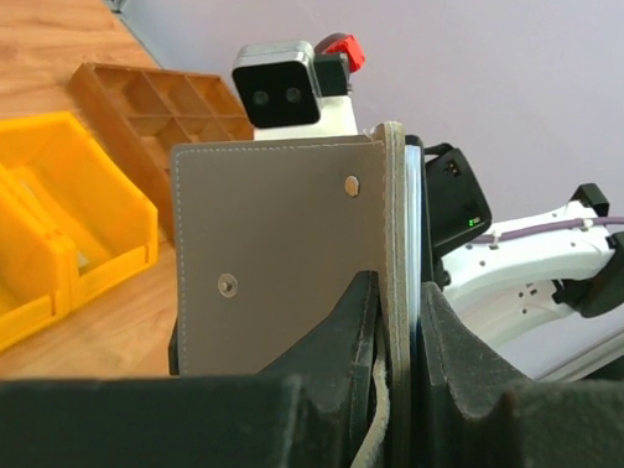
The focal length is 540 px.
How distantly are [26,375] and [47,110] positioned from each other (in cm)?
33.2

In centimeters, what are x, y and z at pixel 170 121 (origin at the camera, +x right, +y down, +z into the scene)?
(-19.5, -15.9, 79.3)

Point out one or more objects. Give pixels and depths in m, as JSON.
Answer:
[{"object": "card holder", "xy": [273, 238], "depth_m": 0.157}]

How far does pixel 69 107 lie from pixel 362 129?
0.425 meters

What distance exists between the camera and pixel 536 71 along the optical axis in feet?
2.493

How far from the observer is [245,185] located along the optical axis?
0.157m

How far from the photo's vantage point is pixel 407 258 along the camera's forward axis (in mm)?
111

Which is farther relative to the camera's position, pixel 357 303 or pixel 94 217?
pixel 94 217

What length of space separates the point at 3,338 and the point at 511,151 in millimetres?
689

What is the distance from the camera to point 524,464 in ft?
0.098

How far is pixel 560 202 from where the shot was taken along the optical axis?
0.804 m

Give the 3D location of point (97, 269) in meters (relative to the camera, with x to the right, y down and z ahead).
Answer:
(-0.203, 0.033, 0.557)

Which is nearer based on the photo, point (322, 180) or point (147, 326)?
point (322, 180)

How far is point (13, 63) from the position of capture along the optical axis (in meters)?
0.712

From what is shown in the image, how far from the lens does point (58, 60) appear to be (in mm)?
771

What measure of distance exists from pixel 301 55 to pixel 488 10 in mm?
605

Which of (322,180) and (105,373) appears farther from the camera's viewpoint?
(105,373)

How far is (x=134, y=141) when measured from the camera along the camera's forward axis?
70.9 centimetres
